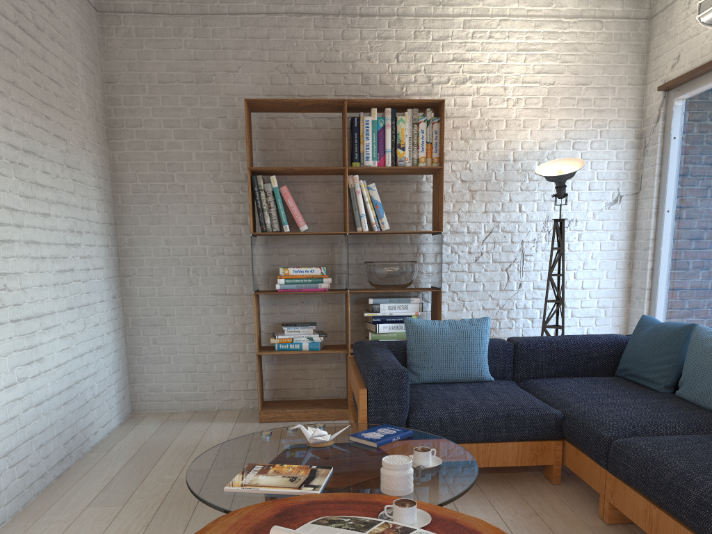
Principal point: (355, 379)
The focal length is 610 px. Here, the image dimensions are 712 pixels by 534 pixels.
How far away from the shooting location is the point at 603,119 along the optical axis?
178 inches

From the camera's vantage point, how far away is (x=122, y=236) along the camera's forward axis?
14.6ft

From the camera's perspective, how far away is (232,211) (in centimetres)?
446

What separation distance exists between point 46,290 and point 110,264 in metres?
1.10

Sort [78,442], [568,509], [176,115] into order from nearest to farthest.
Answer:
[568,509]
[78,442]
[176,115]

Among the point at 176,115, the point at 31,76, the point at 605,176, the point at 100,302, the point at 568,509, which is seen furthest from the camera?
the point at 605,176

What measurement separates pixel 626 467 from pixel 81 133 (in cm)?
364

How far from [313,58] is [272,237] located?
50.4 inches

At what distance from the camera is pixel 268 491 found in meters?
1.98

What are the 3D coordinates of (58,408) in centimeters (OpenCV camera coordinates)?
(-164, 16, 335)

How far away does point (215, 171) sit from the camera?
440 centimetres

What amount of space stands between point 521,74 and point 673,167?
1.27m

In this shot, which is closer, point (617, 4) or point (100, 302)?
point (100, 302)

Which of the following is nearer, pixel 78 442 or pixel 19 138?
pixel 19 138

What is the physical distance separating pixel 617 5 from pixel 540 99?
827 millimetres

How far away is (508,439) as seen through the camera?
305 cm

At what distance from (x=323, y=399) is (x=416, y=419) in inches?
70.5

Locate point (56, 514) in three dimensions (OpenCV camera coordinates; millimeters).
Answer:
(-1406, 630, 2848)

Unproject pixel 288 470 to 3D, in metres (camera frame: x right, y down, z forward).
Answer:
(-0.24, 0.32, 2.17)

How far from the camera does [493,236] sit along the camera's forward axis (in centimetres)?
462

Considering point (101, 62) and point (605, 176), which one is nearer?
point (101, 62)

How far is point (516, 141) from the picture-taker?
4.50 meters

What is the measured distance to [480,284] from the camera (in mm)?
4694
